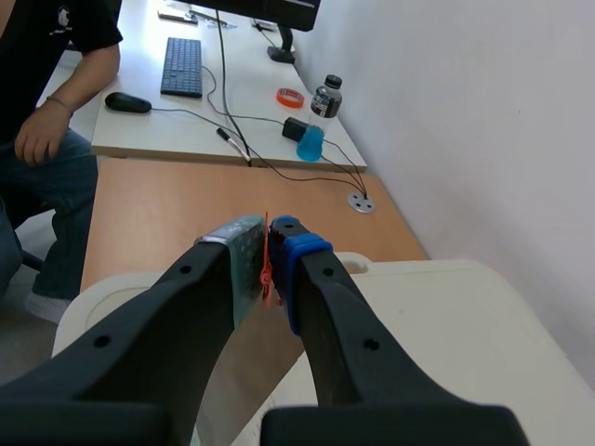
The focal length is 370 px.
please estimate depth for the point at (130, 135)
823 mm

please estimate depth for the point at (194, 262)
91 mm

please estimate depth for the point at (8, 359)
1038 mm

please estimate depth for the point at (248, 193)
807 mm

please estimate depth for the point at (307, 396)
318 mm

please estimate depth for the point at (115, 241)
626 mm

